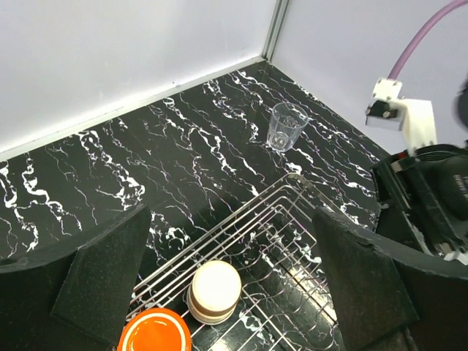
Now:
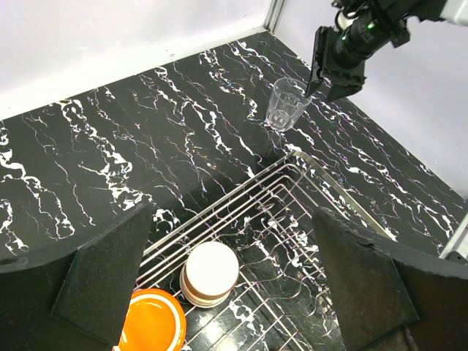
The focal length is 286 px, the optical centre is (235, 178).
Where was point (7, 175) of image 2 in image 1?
[33, 201]
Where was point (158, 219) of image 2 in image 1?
[170, 236]
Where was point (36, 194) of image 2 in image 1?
[59, 217]
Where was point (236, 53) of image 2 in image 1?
[237, 81]
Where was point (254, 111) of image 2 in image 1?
[256, 134]
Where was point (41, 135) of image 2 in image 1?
[62, 164]
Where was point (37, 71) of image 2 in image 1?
[59, 107]
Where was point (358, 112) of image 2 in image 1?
[354, 130]
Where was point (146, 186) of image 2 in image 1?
[158, 207]
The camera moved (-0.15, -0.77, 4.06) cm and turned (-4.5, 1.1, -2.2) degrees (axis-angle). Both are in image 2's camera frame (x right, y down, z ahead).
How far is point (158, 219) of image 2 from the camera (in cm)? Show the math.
Same point in image 1: (170, 236)
Lens distortion: small
Corrected for the turn = (170, 236) rotated by (4.5, -1.1, 2.2) degrees = (163, 211)
Disparity in y = 211 - 219 = -8 px, too small to triangulate
Depth ≈ 48.0 cm
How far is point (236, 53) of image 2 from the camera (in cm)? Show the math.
Same point in image 1: (237, 81)
Lens distortion: small
Corrected for the turn = (237, 81) rotated by (4.5, -1.1, 2.2) degrees = (236, 55)
Disparity in y = 55 - 53 = 2 px, too small to triangulate
Depth ≈ 75.5 cm
